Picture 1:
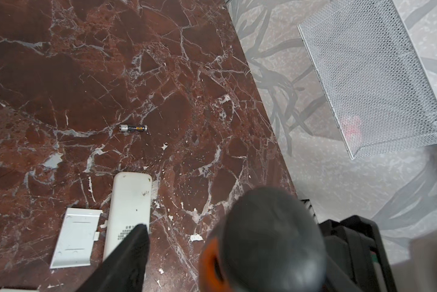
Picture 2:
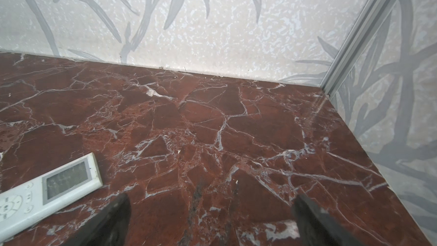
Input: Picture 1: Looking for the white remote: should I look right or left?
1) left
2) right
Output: 1
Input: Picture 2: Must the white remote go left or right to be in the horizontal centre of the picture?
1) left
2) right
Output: 2
